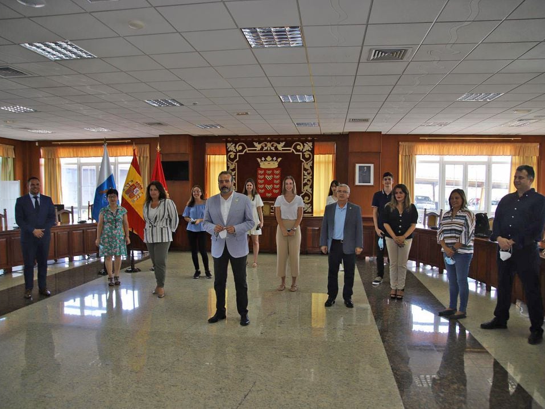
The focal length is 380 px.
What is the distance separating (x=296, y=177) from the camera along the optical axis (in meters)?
9.64

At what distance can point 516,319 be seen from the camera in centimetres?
423

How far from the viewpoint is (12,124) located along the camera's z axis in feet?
27.3

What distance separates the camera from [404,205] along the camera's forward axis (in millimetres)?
4756

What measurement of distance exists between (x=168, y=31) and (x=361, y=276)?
4.81m

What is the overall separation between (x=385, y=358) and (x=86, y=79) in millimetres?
4738

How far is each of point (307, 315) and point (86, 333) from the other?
2.31 meters

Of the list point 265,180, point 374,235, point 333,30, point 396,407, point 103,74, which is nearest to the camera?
point 396,407

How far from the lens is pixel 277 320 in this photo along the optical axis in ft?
13.5

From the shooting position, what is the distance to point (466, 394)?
2.63 meters

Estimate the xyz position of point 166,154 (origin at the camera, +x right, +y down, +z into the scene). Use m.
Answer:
(-2.83, -1.34, 10.01)

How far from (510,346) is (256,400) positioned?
2507 mm

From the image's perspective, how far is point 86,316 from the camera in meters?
4.25

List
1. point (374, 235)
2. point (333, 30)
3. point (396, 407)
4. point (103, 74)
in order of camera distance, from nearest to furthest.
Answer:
1. point (396, 407)
2. point (333, 30)
3. point (103, 74)
4. point (374, 235)

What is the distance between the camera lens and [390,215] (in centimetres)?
484

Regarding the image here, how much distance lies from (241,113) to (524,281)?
5118mm

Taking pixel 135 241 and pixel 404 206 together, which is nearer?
pixel 404 206

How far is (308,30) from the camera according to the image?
3.29 m

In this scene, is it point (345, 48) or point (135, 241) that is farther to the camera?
point (135, 241)

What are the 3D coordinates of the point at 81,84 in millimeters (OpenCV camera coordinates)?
(-2568, -1612, 5033)

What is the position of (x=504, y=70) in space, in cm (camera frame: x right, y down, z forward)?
(265, -153, 429)

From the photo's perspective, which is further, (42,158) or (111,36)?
(42,158)

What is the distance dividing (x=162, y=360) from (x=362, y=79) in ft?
12.7
